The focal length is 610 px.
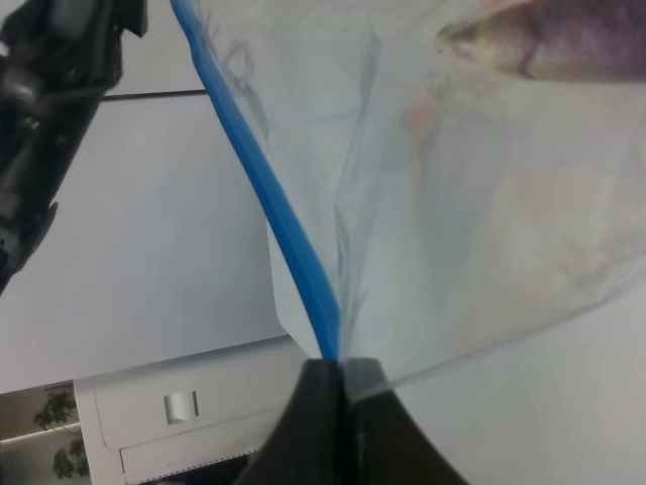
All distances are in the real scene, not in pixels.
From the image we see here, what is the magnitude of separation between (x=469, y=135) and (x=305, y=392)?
0.289 meters

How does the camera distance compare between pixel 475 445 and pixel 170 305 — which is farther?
pixel 170 305

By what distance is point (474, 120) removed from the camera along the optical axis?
0.355 meters

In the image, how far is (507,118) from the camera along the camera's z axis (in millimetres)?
331

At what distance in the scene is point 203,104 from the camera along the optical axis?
2.543 feet

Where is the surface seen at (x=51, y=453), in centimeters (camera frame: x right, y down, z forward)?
(-122.5, 94.1, 278.5)

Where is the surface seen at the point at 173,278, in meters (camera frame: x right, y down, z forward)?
(-0.209, 0.048, 0.848)

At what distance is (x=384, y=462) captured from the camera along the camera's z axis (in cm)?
8.2

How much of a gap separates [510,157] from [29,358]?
720mm

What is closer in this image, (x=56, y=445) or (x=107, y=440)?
(x=107, y=440)

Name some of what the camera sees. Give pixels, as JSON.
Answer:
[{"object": "blue strip", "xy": [274, 202]}]

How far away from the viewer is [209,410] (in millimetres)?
1460

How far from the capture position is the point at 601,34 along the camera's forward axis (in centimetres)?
26.6

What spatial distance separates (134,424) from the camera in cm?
141.6

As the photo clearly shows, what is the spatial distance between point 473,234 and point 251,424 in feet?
4.099

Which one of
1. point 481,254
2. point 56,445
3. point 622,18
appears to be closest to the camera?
point 622,18

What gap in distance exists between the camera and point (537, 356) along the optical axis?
0.347m
